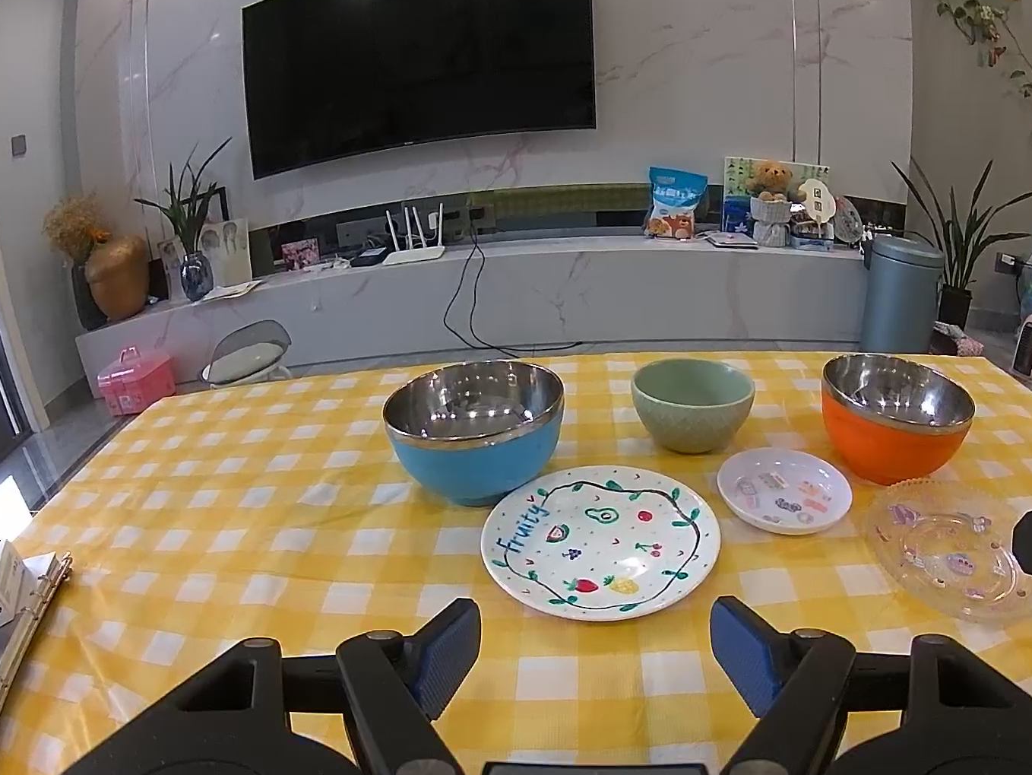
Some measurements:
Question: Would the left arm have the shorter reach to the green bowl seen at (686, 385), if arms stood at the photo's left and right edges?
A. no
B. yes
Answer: A

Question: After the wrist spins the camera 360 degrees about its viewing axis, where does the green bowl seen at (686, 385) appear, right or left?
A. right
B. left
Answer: A

